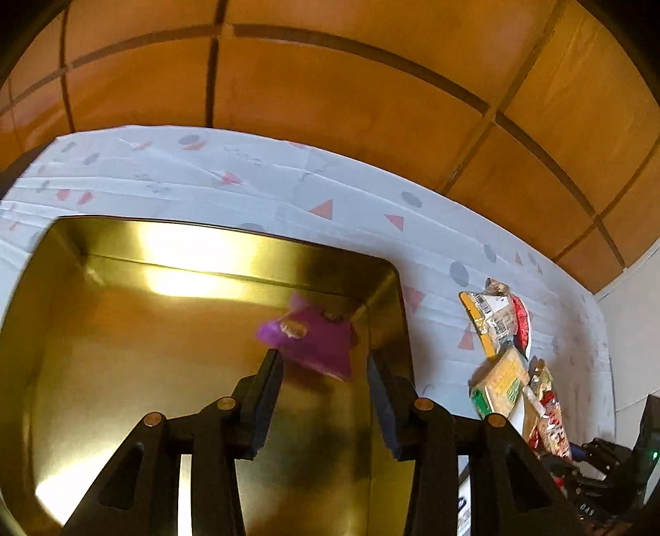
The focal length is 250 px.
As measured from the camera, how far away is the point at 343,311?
18.9 centimetres

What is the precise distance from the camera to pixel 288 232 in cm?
21.9

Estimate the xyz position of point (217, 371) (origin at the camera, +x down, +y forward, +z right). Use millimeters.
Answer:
(54, 147, -70)

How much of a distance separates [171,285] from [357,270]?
0.137 m

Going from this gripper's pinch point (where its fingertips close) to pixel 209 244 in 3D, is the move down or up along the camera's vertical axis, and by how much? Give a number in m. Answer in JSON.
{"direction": "up", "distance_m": 0.063}

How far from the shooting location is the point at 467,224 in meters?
0.323

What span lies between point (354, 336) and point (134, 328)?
0.534ft

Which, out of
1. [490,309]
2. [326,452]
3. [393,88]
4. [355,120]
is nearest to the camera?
[326,452]

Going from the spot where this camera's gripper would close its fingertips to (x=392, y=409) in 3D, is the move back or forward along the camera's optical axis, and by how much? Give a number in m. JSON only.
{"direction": "back", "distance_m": 0.054}

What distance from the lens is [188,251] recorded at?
158 mm

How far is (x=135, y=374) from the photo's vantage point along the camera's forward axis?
12.7 cm

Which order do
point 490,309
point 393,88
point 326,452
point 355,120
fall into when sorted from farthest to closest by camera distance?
point 355,120
point 393,88
point 490,309
point 326,452

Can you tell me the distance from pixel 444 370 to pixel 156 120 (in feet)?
1.731

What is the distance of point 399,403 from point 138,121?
20.52 inches

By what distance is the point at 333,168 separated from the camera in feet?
0.953

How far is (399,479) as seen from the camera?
4.22 inches

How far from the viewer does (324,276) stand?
0.175 m

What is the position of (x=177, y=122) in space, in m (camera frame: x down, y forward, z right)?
(-0.267, 0.293, -0.239)

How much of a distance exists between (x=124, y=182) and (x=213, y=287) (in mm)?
190

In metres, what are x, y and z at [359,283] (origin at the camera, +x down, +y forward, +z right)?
(-0.003, 0.178, 0.024)

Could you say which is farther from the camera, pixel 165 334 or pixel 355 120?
pixel 355 120

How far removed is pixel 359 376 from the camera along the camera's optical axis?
17.0cm

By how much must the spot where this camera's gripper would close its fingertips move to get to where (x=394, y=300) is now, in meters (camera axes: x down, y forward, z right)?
(-0.027, 0.024, 0.043)

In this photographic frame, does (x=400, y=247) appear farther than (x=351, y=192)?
No

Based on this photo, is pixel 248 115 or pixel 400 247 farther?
pixel 248 115

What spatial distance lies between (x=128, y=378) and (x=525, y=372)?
36.2 cm

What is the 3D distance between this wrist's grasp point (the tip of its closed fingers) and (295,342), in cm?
4.2
